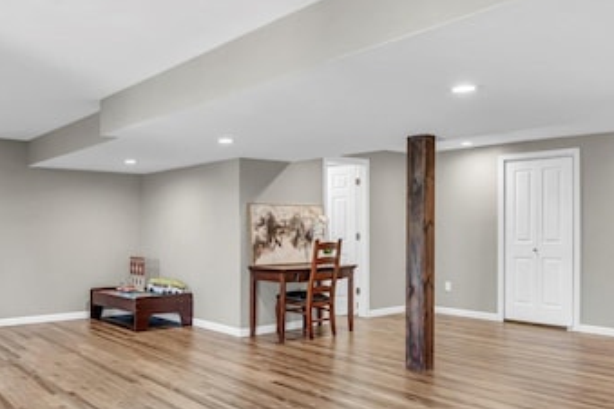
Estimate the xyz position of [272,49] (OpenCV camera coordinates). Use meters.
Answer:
(-0.20, -0.83, 3.16)

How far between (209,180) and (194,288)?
53.4 inches

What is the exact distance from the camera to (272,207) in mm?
6798

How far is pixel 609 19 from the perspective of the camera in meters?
2.57

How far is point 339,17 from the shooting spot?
2824mm

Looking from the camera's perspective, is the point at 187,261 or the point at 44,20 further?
the point at 187,261

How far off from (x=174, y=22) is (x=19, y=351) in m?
3.77

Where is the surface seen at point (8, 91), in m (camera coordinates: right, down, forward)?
(-2.39, -0.91, 4.29)

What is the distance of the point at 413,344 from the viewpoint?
5.05 meters

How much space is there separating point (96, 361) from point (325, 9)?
3.67 m

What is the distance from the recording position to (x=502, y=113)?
4416 millimetres

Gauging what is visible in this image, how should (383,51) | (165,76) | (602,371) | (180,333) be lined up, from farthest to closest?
(180,333), (602,371), (165,76), (383,51)

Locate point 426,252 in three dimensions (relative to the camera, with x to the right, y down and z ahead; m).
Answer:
(0.97, 0.41, 5.12)

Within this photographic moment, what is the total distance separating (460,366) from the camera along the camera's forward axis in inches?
206

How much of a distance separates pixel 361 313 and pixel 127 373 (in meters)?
3.94

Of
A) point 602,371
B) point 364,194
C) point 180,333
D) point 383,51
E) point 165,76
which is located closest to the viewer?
point 383,51

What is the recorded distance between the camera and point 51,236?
6950mm

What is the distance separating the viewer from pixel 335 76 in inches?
125

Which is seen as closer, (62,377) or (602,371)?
(62,377)

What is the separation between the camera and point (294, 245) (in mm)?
7072

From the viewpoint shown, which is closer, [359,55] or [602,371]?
[359,55]

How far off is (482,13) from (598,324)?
5539 millimetres

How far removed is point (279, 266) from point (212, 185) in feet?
4.22
